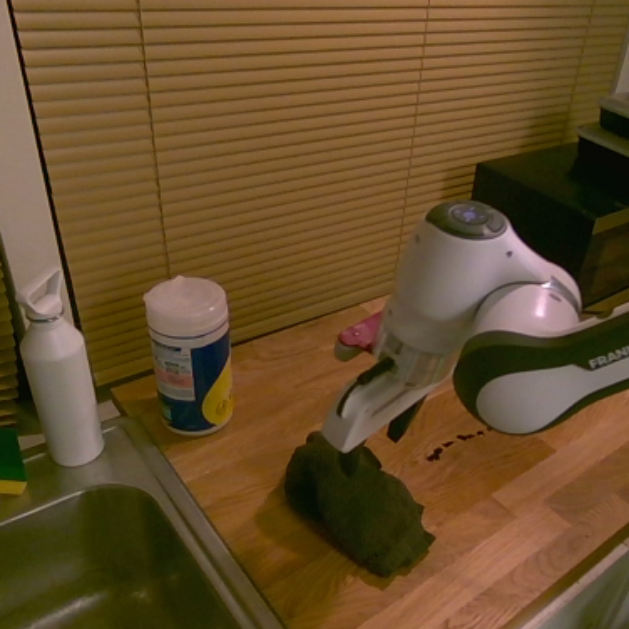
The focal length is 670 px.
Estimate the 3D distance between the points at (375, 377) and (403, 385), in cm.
4.7
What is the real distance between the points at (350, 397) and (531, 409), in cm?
18.0
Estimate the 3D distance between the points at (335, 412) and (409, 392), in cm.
8.8
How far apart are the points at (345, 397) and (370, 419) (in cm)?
3.7
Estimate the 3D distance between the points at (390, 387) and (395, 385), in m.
0.007
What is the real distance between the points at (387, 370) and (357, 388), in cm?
4.0
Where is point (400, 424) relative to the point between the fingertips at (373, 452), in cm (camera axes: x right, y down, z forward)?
3.3, -3.4, 0.9
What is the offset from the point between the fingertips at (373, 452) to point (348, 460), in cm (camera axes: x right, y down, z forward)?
-2.9, 0.1, -4.6
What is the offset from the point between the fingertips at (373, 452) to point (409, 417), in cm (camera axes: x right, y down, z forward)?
4.3, -4.4, -0.6
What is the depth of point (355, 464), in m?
0.762
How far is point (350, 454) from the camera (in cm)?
75.8
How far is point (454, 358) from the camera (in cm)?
66.2
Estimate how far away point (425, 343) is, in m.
0.636
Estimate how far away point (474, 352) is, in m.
0.545
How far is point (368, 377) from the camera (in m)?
0.638
